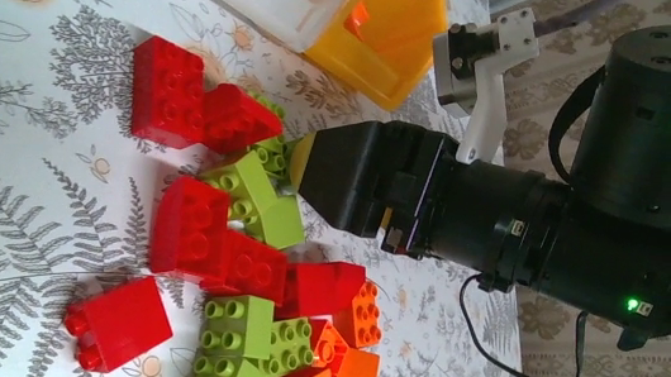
Input: How wide is the red brick at [120, 321], for grasping purposes? Measure in centimetres. Reply in plain English.
Output: 4.0 centimeters, roughly.
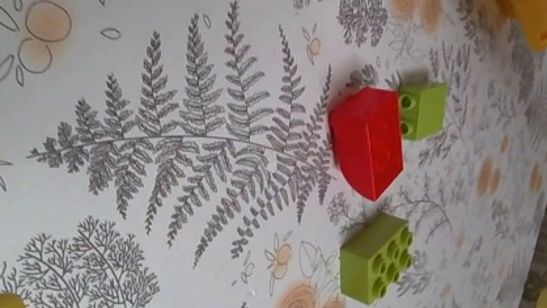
Input: How wide is the larger lime brick at [377, 257], for grasping purposes? Measure in centimetres. Reply in plain English.
Output: 3.7 centimeters, roughly.
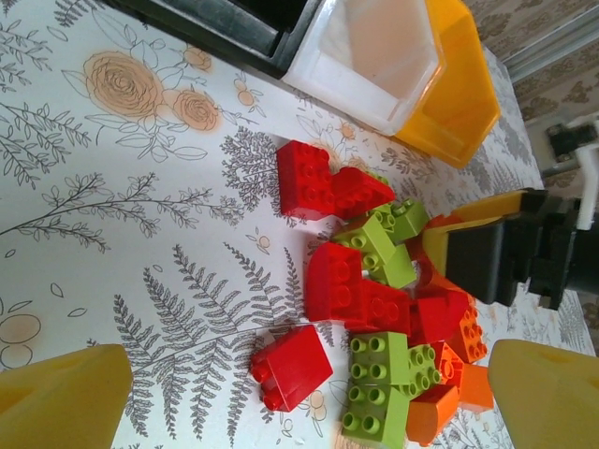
Input: How wide is the lone red brick at [292, 367], for grasping purposes? Measure in centimetres. Reply in plain English.
Output: 4.0 centimeters, roughly.
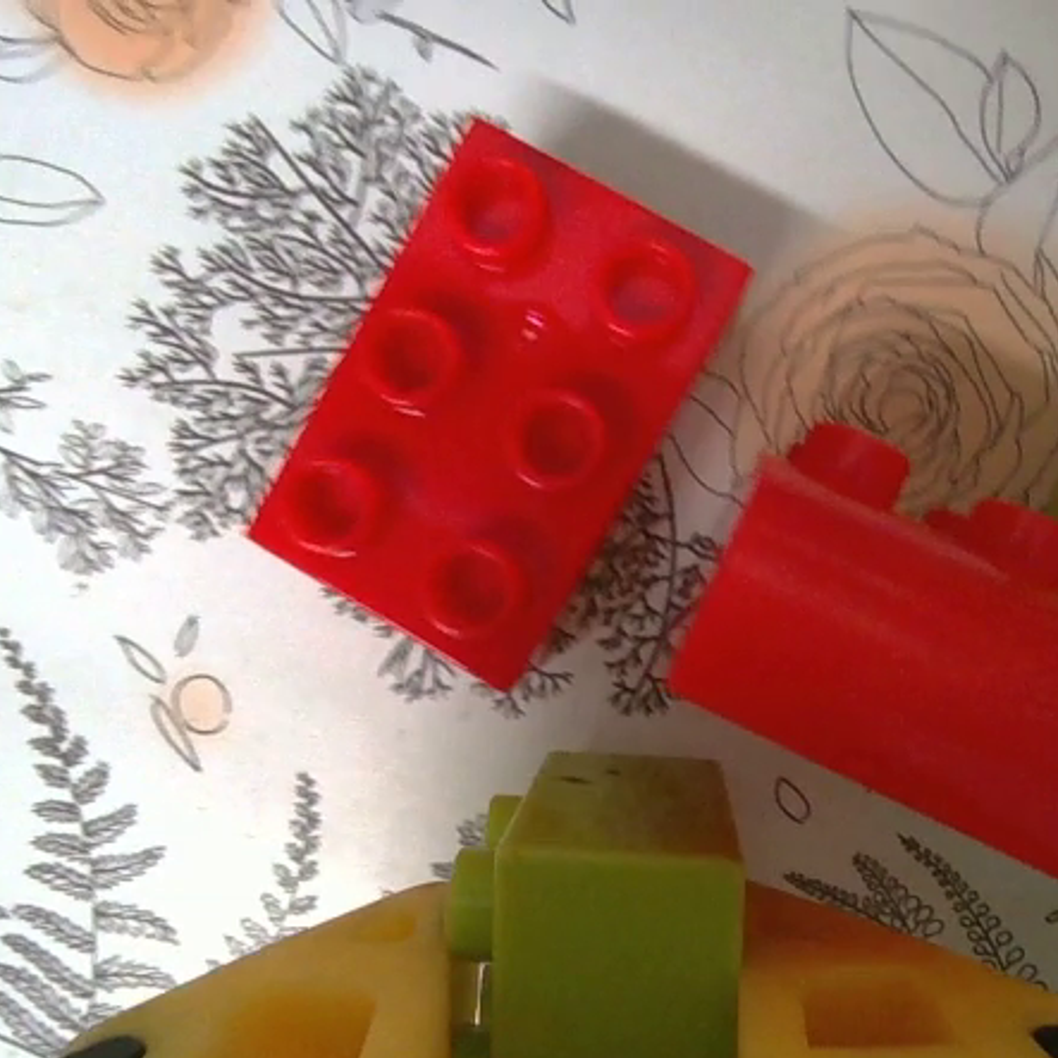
Input: How wide is the six-stud red brick at [497, 397], for grasping purposes? Measure in centimetres. Reply in plain English.
Output: 3.1 centimeters, roughly.
